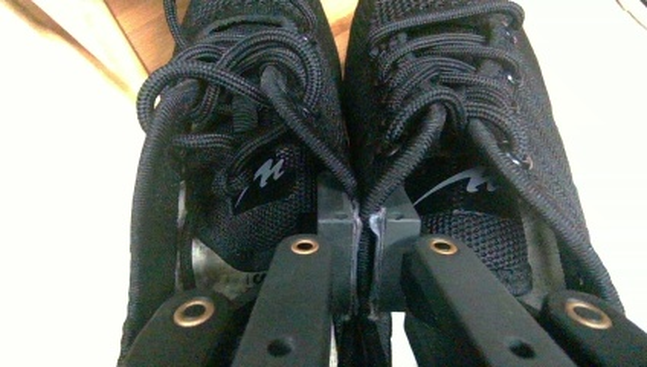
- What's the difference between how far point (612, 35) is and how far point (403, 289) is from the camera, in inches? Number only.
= 6.0
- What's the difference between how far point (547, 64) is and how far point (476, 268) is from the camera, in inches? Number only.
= 6.5
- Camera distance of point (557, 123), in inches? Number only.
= 8.5
